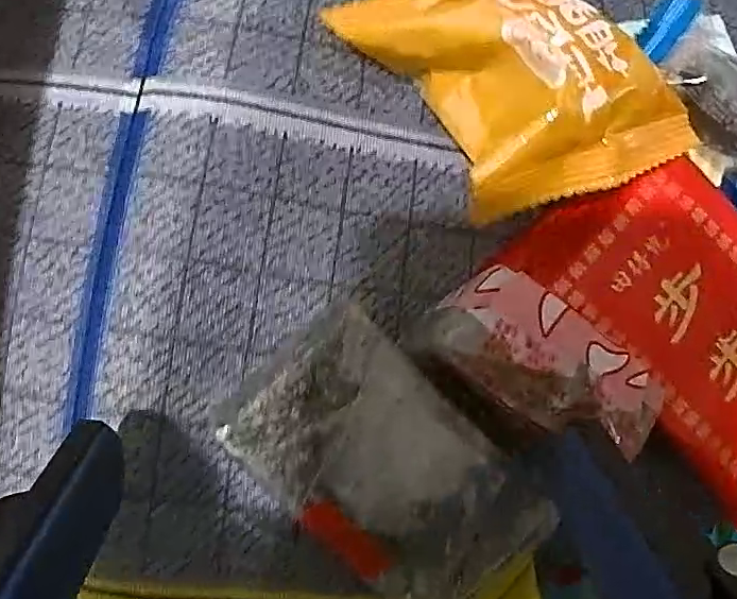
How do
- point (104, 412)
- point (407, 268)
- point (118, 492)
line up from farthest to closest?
point (407, 268) → point (104, 412) → point (118, 492)

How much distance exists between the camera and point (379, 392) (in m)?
0.117

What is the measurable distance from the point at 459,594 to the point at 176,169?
0.106m

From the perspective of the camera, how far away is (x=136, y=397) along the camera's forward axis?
0.130 m

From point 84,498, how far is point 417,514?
0.058 meters

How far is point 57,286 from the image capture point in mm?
130

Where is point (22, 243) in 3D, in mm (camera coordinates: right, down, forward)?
(-76, -11, 129)

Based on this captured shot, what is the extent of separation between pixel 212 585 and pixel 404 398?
59 mm

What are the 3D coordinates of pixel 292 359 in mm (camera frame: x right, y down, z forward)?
(-14, 11, 117)

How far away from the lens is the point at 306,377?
115 mm

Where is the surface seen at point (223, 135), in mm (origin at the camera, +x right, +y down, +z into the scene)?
(-33, -37, 142)

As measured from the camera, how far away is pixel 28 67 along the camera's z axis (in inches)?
5.29

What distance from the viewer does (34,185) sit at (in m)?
0.131

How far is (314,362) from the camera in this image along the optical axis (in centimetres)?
11.6

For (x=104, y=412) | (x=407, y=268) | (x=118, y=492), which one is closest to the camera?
(x=118, y=492)

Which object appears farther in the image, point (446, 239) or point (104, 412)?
point (446, 239)

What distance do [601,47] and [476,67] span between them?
2.8 cm

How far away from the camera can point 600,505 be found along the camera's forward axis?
0.295ft

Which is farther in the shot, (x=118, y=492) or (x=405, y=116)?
(x=405, y=116)

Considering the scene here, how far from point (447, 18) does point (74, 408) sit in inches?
4.52

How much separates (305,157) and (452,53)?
0.134 ft

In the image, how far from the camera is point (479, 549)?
116 mm

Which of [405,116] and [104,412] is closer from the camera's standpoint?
[104,412]
